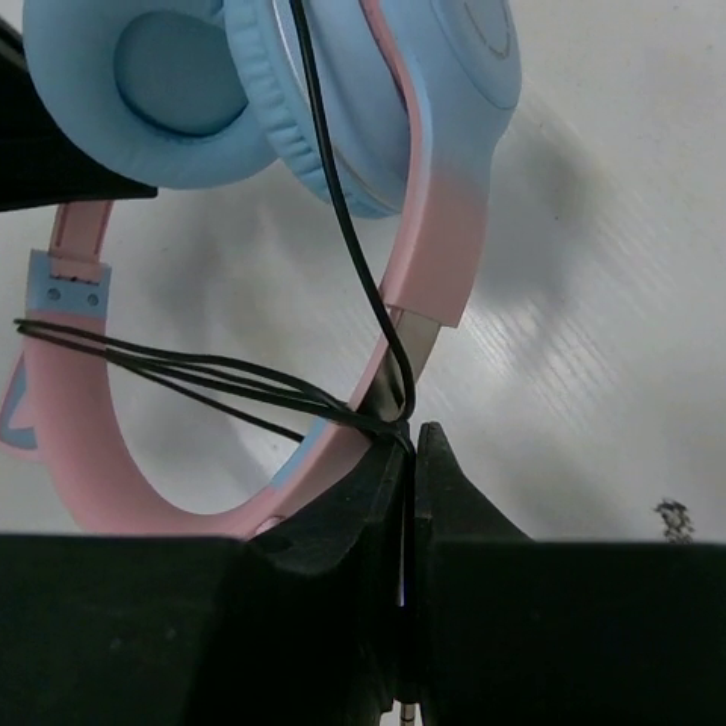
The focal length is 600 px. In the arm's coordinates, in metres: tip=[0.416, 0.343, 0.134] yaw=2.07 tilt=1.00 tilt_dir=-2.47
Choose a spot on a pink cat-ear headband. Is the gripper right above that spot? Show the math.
Pink cat-ear headband: pixel (180, 94)
Spot straight below the gripper: (492, 429)
Offset right in the image ≈ -0.073 m
Offset up in the image ≈ 0.099 m
Image right, in the arm's axes = (cos(yaw), sin(yaw)) = (cos(2.07), sin(2.07)) = (-0.479, 0.878)
Image up, in the arm's axes = (-sin(yaw), cos(yaw)) = (-0.878, -0.479)
Move = offset right * image right + offset up * image up = -0.073 * (-0.479, 0.878) + 0.099 * (-0.878, -0.479) = (-0.052, -0.112) m
Target = tip + move = (0.416, 0.343) + (-0.052, -0.112) = (0.364, 0.231) m
Length of the move = sqrt((-0.052)^2 + (-0.112)^2) = 0.123 m
Lined up (within 0.02 m)? 0.123 >= 0.02, so no
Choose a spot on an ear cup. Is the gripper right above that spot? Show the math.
Ear cup: pixel (133, 76)
Spot straight below the gripper: (492, 429)
Offset right in the image ≈ -0.081 m
Offset up in the image ≈ 0.101 m
Image right, in the arm's axes = (cos(yaw), sin(yaw)) = (cos(2.07), sin(2.07)) = (-0.479, 0.878)
Image up, in the arm's axes = (-sin(yaw), cos(yaw)) = (-0.878, -0.479)
Move = offset right * image right + offset up * image up = -0.081 * (-0.479, 0.878) + 0.101 * (-0.878, -0.479) = (-0.050, -0.119) m
Target = tip + move = (0.416, 0.343) + (-0.050, -0.119) = (0.366, 0.224) m
Length of the move = sqrt((-0.050)^2 + (-0.119)^2) = 0.129 m
Lined up (within 0.02 m)? 0.129 >= 0.02, so no
